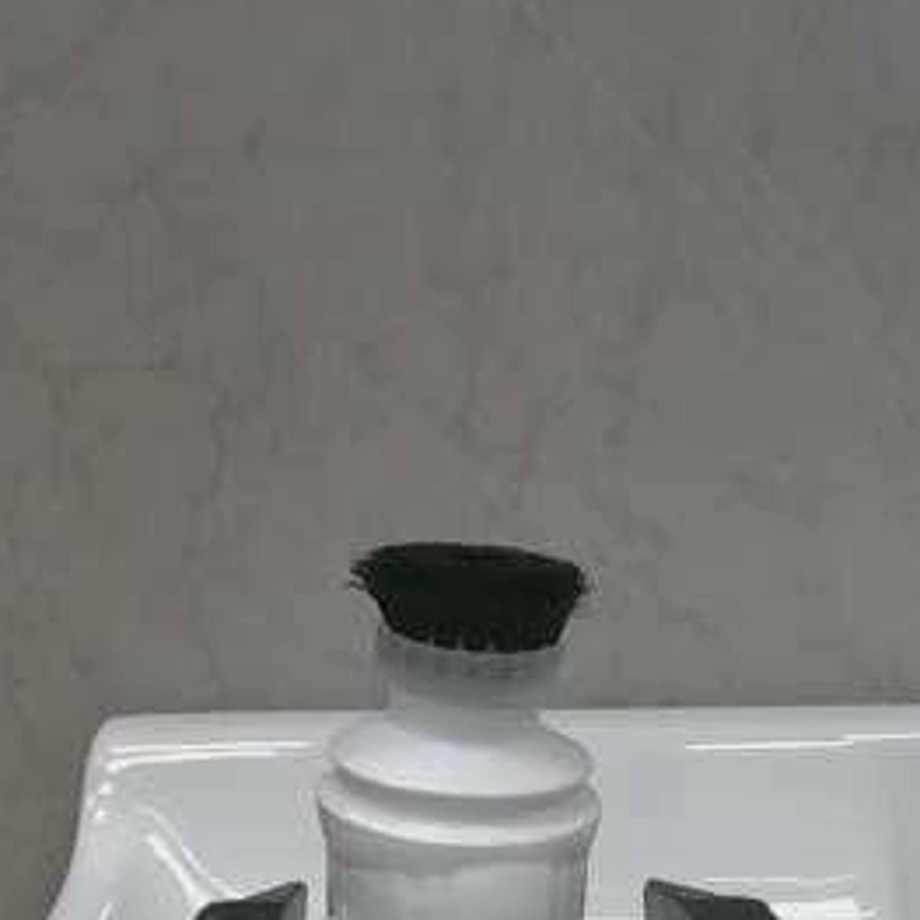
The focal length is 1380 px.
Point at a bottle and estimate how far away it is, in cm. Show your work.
Position in the image: (456, 802)
Edge pixels: (320, 794), (592, 794)
Size in the image = 592 − 320 = 272 px
Real size ≈ 3.7 cm
Distance from the camera = focal length × real size ÷ size in the image = 1380 × 3.7 ÷ 272 = 18.8 cm
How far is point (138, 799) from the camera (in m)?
0.360
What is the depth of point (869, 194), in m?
0.360
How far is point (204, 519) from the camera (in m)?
0.382
